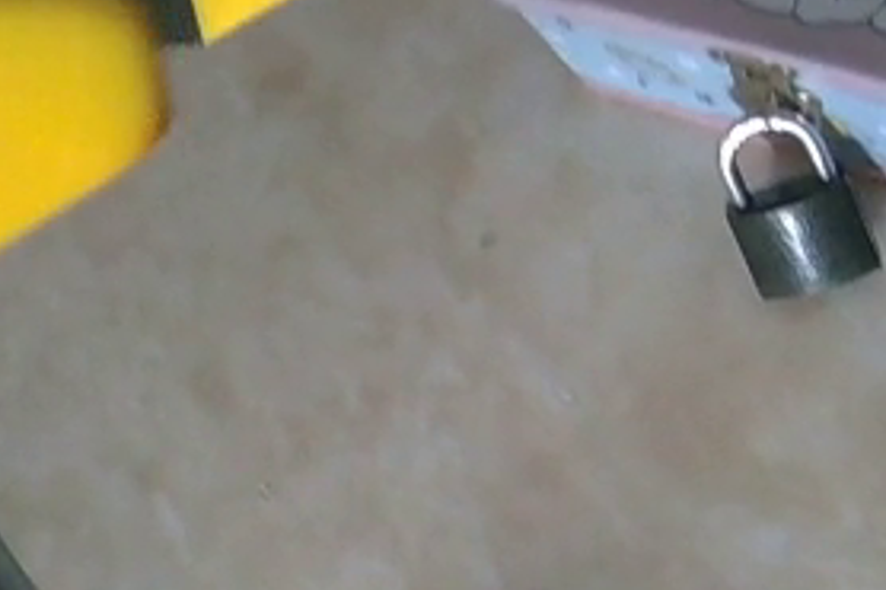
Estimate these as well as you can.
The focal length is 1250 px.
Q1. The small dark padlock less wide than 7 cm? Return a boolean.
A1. true

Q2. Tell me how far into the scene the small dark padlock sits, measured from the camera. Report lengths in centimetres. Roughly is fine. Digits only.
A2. 31

